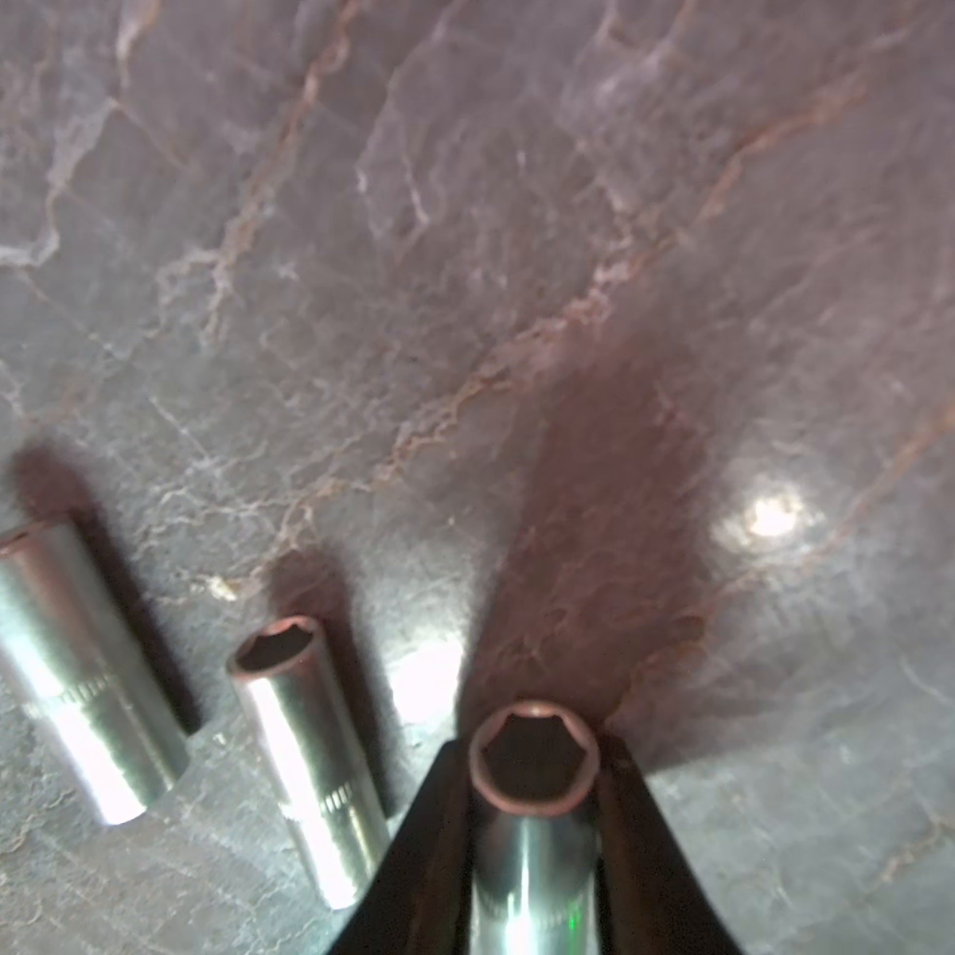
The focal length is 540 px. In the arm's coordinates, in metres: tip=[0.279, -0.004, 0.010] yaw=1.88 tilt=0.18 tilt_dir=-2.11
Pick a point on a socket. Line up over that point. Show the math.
Socket: at (532, 870)
Going straight down, the gripper lands at: (529, 776)
Offset right in the image ≈ 0.002 m
Offset up in the image ≈ 0.004 m
Image right, in the arm's axes = (cos(yaw), sin(yaw)) = (cos(1.88), sin(1.88)) = (-0.304, 0.953)
Image up, in the arm's axes = (-sin(yaw), cos(yaw)) = (-0.953, -0.304)
Move = offset right × image right + offset up × image up = 0.002 × (-0.304, 0.953) + 0.004 × (-0.953, -0.304) = (-0.004, 0.001) m
New position = tip + move = (0.279, -0.004) + (-0.004, 0.001) = (0.275, -0.003) m
Distance to move = √((-0.004)² + 0.001²) = 0.004 m
Lined up to begin with (within 0.02 m)? 0.004 < 0.02, so yes
